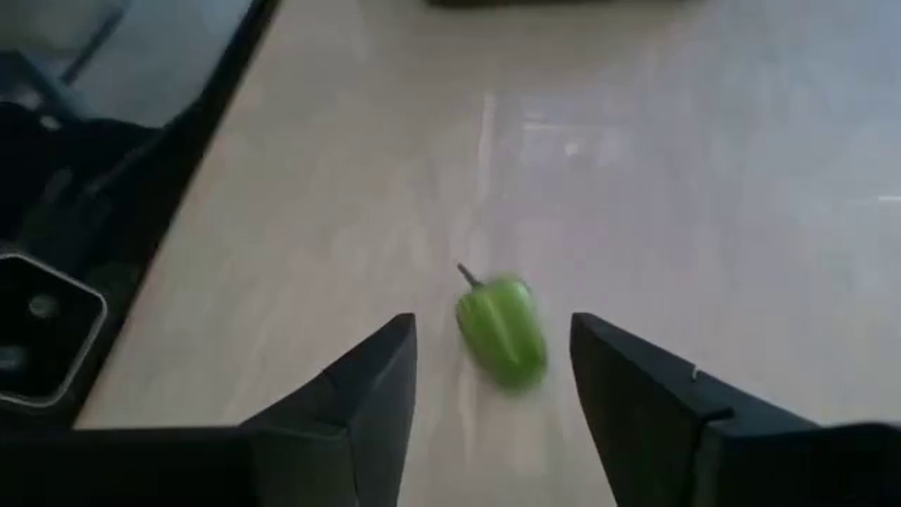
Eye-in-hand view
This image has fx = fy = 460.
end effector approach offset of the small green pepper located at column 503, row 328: 3 cm
